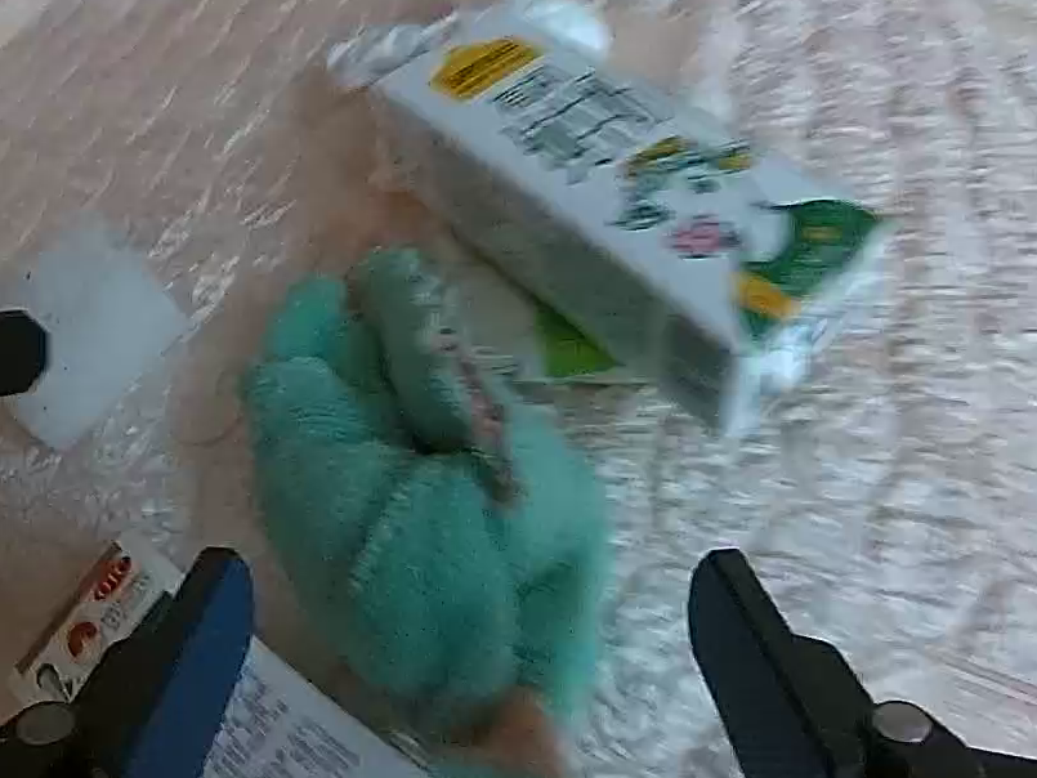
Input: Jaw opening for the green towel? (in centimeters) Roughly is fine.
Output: 6 cm
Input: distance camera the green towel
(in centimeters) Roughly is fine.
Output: 13 cm
